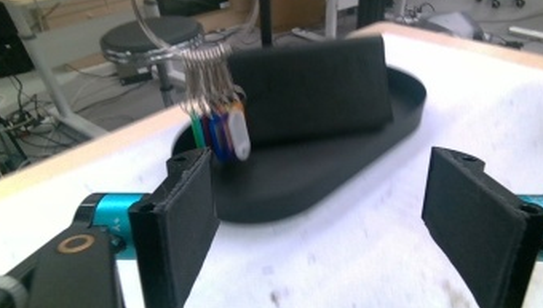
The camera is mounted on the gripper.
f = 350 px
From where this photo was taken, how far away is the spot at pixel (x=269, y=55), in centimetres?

34.5 centimetres

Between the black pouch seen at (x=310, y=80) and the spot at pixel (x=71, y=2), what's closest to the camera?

The black pouch seen at (x=310, y=80)

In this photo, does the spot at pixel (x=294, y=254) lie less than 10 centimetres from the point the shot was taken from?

No

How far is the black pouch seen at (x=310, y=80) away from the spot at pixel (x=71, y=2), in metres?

1.570 metres

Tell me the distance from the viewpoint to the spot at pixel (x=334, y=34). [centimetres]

222.2 centimetres

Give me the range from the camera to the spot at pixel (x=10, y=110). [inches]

72.9 inches

